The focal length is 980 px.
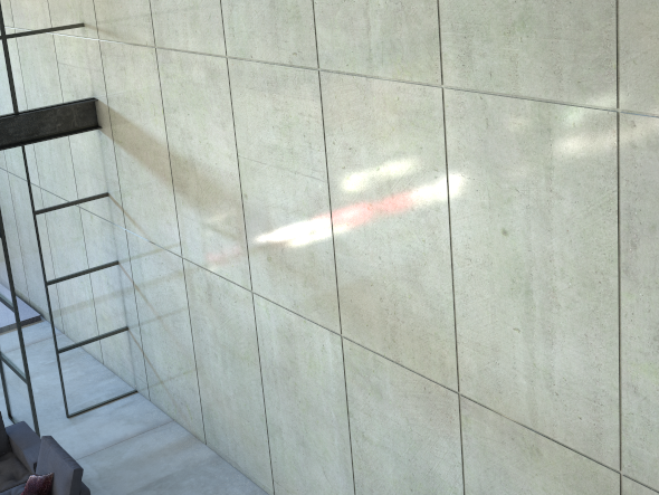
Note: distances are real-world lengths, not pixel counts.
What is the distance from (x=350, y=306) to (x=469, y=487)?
168 cm

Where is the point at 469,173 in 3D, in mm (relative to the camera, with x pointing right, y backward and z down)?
(935, -6583, -497)

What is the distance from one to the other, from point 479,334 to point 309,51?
2553 millimetres

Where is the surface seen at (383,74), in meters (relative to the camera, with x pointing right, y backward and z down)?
(0.39, -7.01, -1.25)

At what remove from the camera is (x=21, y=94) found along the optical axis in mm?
10855

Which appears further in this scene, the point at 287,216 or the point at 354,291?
the point at 287,216

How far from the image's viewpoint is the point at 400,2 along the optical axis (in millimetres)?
6656

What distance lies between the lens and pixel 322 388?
8897 millimetres

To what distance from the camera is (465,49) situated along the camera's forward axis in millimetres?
6292

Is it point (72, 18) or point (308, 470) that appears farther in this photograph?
point (72, 18)

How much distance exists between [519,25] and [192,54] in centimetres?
417

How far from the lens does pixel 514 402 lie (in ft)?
22.5

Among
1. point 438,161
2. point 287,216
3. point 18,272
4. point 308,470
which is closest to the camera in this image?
point 438,161

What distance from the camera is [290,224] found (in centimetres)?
858

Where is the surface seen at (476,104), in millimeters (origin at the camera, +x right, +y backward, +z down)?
(952, -6350, -929)

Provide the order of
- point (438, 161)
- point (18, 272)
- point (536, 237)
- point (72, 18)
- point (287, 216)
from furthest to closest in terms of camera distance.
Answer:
point (18, 272) → point (72, 18) → point (287, 216) → point (438, 161) → point (536, 237)

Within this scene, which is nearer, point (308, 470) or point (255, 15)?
point (255, 15)

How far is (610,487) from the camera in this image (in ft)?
20.9

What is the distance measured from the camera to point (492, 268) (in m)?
6.67

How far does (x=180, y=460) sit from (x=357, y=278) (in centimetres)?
419

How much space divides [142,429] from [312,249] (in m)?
4.49

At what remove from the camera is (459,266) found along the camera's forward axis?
22.7ft

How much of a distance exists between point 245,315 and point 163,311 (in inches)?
76.1
